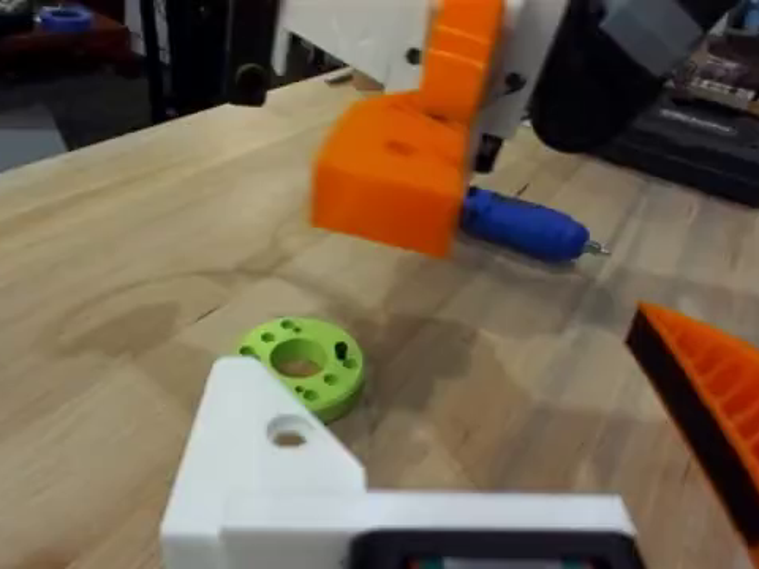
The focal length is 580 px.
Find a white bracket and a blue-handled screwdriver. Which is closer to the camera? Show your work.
White bracket: pixel (277, 459), depth ≈ 8.0 cm
Blue-handled screwdriver: pixel (524, 226), depth ≈ 51.4 cm
Compare the depths: 8.0 < 51.4
Answer: white bracket
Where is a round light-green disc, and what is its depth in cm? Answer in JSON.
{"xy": [302, 364], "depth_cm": 37.3}
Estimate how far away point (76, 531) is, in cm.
28.2
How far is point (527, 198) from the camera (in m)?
0.62
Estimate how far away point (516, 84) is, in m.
0.23
